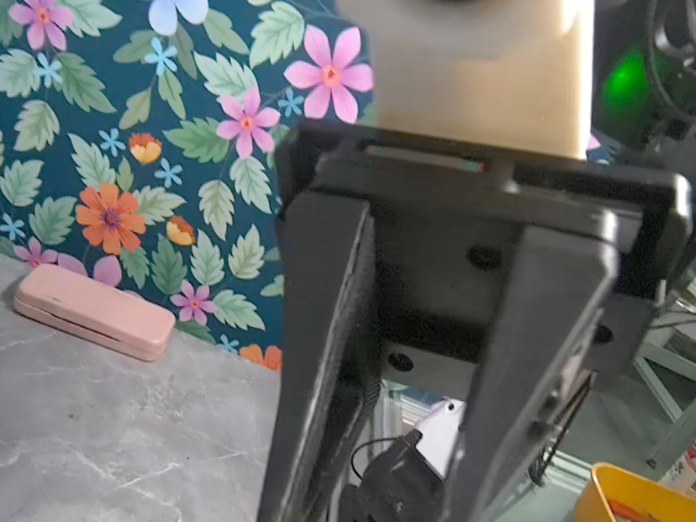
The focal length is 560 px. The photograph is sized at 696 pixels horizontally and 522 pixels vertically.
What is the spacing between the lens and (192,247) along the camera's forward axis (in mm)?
745

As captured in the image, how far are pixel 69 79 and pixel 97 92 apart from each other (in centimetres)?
3.3

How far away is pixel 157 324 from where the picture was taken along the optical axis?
25.64 inches

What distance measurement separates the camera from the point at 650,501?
0.76 m

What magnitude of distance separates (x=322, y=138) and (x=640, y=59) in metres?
0.13

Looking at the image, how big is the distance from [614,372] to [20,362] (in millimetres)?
567

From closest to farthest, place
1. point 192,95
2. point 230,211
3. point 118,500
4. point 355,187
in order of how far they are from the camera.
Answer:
1. point 355,187
2. point 118,500
3. point 192,95
4. point 230,211

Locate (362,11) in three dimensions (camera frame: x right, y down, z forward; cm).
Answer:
(0.2, -4.0, 10.4)

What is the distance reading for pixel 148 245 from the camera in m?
0.75

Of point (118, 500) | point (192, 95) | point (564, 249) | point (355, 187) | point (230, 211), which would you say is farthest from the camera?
point (230, 211)

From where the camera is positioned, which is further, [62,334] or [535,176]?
[62,334]

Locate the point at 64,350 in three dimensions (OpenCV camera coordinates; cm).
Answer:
(-30.4, 9.2, 59.4)

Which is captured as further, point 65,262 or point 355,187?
point 65,262

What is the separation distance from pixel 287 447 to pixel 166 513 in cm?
41.9

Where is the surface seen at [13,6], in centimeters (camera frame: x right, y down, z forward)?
(-36.8, -25.7, 65.3)

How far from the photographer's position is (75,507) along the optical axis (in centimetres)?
44.7

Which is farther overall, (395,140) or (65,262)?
(65,262)

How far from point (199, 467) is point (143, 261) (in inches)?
12.45

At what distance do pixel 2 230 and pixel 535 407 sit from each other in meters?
0.81

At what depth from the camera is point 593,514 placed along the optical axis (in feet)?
2.21

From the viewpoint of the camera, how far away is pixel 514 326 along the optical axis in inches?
4.63

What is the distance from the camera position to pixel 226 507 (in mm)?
511

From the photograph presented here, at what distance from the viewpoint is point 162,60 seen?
2.186ft
